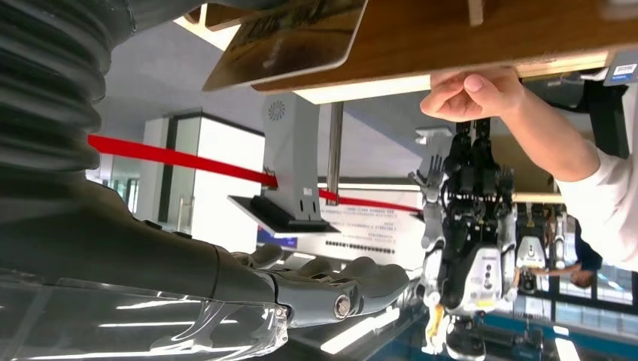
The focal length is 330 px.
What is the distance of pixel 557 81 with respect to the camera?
2.093 meters

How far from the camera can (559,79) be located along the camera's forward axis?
2.070 m

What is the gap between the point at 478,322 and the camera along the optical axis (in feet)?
6.246

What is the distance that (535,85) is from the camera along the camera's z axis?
7.266 ft
